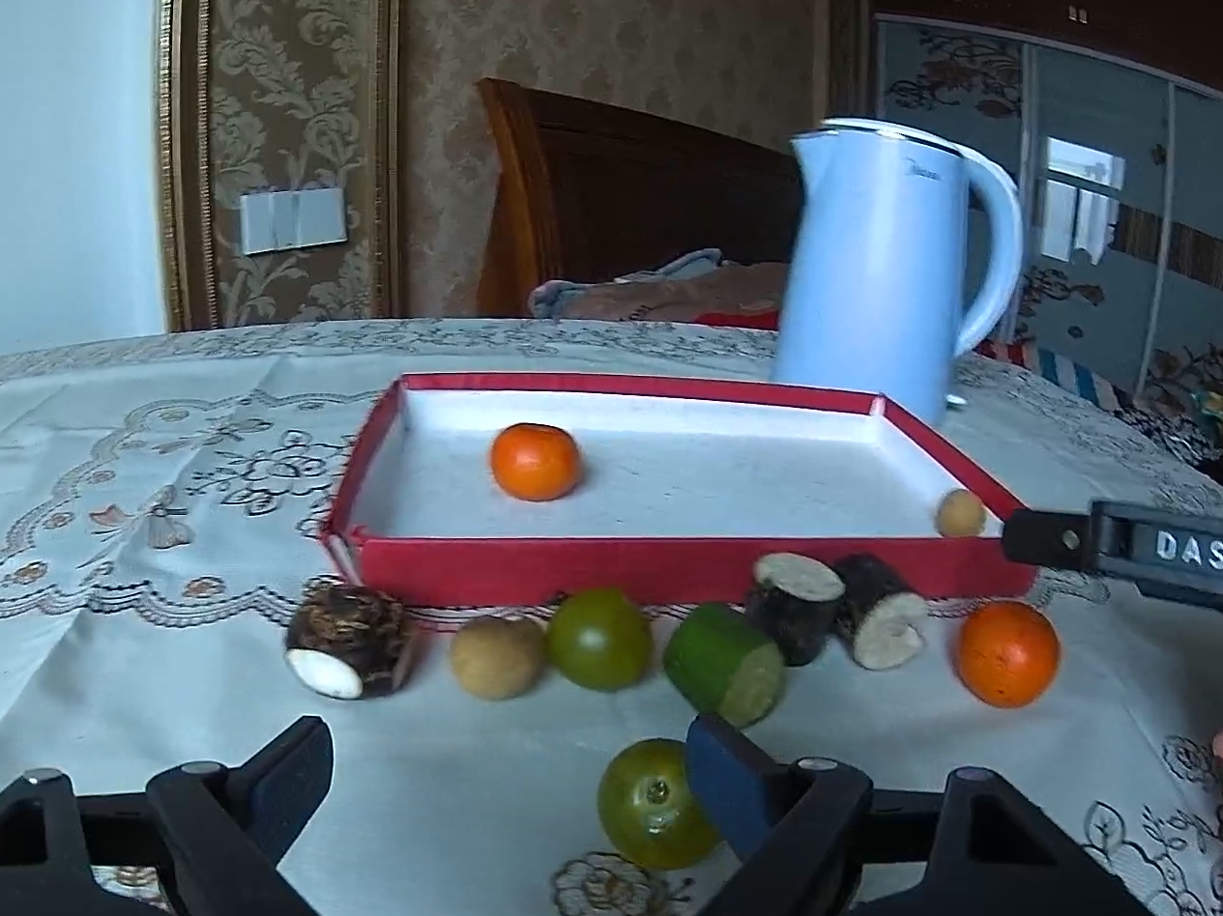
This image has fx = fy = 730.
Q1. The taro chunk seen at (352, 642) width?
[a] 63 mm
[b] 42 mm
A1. [b] 42 mm

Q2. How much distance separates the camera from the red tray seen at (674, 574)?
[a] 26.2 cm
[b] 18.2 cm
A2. [a] 26.2 cm

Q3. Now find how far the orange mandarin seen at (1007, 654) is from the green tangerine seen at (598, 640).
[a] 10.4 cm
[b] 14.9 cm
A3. [b] 14.9 cm

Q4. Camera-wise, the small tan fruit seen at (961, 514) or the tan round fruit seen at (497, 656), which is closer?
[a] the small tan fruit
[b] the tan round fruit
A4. [b] the tan round fruit

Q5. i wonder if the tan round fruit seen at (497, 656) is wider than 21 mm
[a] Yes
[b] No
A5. [a] Yes

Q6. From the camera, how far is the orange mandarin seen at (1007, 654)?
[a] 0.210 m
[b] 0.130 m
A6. [a] 0.210 m

